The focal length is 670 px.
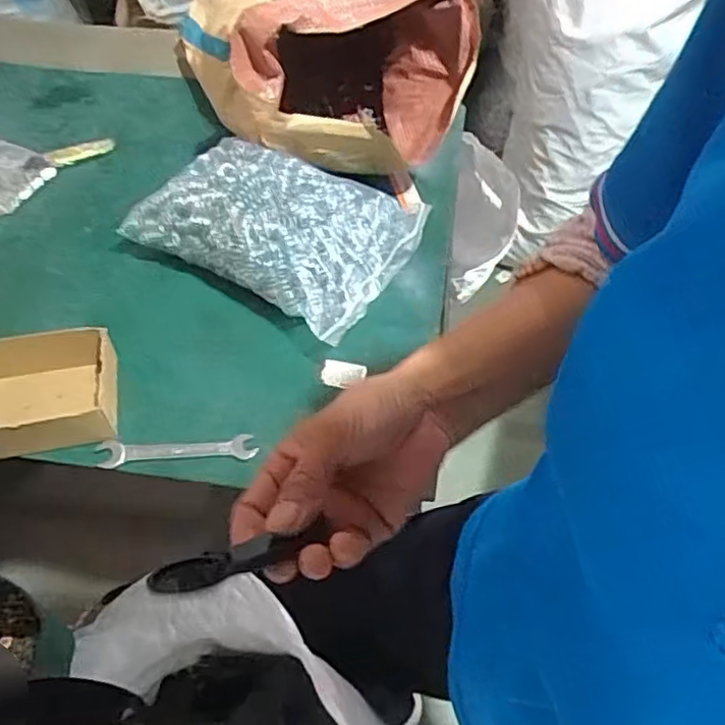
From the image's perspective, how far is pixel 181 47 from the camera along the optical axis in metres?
0.86

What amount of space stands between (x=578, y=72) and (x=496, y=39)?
767mm

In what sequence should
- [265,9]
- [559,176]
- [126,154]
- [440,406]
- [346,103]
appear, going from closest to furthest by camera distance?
[440,406], [265,9], [126,154], [346,103], [559,176]

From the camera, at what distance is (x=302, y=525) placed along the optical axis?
0.31 meters

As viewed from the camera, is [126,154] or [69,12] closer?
[126,154]

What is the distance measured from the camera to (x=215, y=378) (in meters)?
0.64

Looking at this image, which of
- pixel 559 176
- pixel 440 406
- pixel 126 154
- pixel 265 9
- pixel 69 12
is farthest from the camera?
pixel 559 176

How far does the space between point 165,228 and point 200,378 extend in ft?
0.50

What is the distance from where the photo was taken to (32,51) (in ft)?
2.67

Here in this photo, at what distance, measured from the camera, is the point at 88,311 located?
0.65m

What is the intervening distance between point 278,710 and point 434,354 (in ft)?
1.24

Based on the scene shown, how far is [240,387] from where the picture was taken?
24.72 inches

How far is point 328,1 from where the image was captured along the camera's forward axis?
0.65m

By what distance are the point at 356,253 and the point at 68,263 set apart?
295 millimetres

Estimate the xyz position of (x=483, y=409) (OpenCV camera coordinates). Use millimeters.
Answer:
(66, 26, 370)

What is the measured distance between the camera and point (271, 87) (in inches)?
26.78

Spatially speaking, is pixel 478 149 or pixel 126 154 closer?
pixel 126 154

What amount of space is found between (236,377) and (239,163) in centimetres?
21.1

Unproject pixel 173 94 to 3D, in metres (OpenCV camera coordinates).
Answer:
(-0.236, -0.335, 0.841)

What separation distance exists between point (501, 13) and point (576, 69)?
754mm

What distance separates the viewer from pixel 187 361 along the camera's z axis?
64.1 centimetres

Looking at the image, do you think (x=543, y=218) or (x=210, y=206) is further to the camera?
(x=543, y=218)

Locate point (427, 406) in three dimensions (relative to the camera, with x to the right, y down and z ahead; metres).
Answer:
(0.034, 0.023, 0.355)
